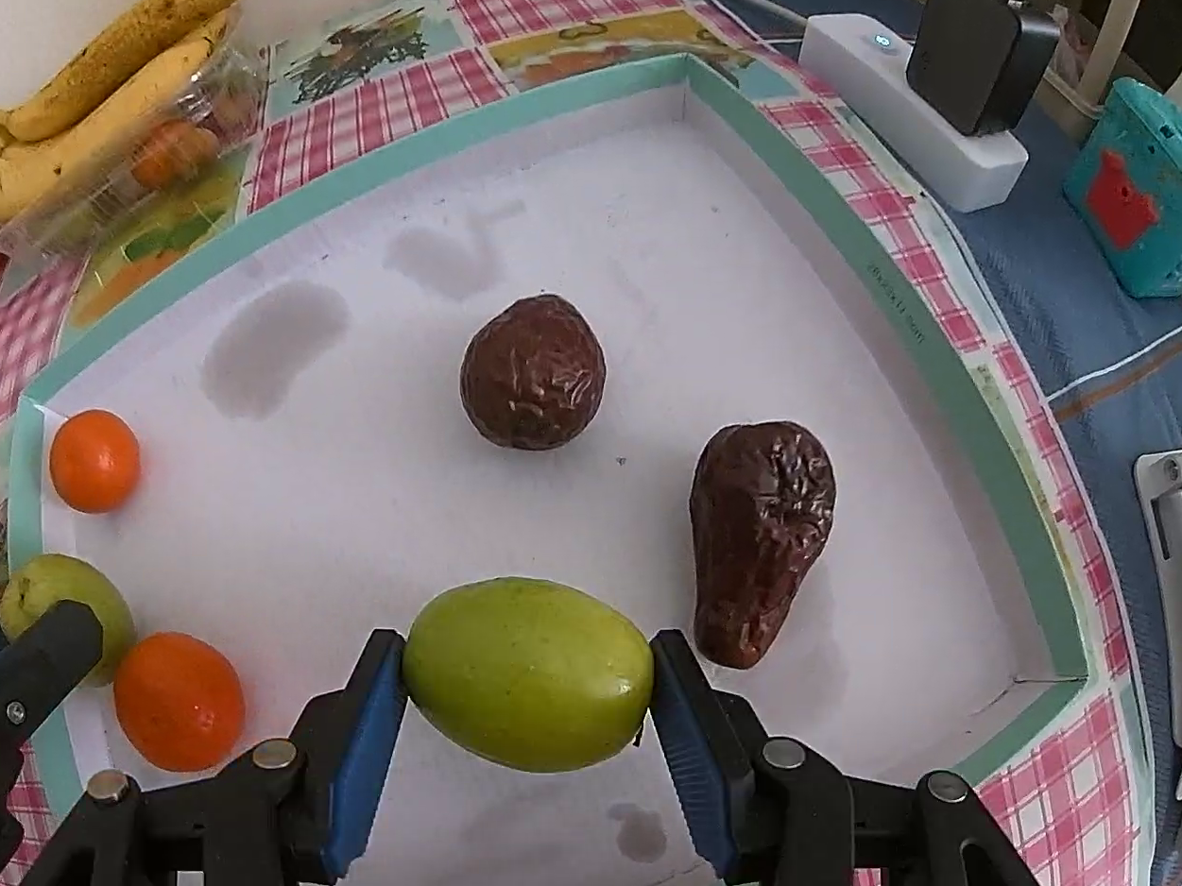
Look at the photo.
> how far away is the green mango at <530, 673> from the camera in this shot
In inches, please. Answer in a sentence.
Relative to the camera, the green mango at <530, 673> sits at a depth of 3.9 in.
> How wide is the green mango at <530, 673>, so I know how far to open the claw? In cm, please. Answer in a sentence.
Edge to edge, the green mango at <530, 673> spans 4.9 cm.
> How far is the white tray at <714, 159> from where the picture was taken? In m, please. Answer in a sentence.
From the viewpoint of this photo, the white tray at <714, 159> is 0.171 m away.
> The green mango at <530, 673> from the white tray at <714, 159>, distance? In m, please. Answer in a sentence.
The segment joining the green mango at <530, 673> and the white tray at <714, 159> has a length of 0.179 m.
